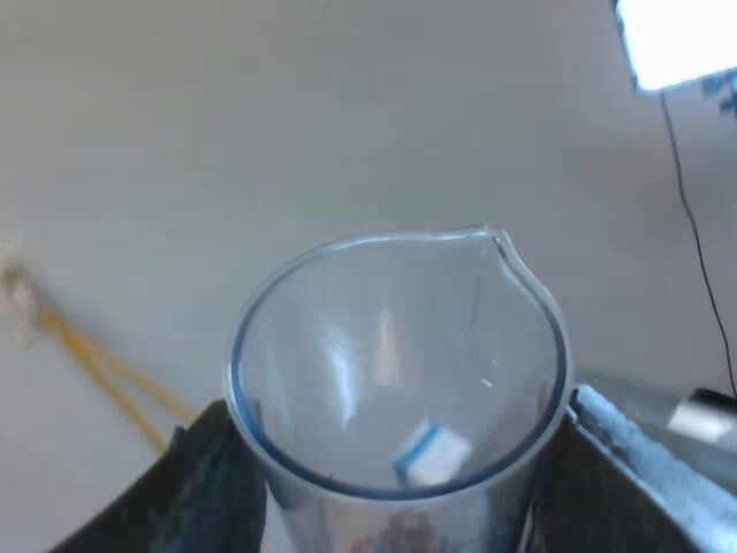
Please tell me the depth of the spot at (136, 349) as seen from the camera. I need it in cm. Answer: 102.6 centimeters
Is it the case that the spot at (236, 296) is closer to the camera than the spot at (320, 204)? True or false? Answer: False
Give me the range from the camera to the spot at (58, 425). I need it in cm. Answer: 98.1 centimeters
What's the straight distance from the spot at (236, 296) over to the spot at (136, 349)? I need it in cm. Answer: 16.4 centimeters
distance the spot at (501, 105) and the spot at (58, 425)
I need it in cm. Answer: 73.1 centimeters
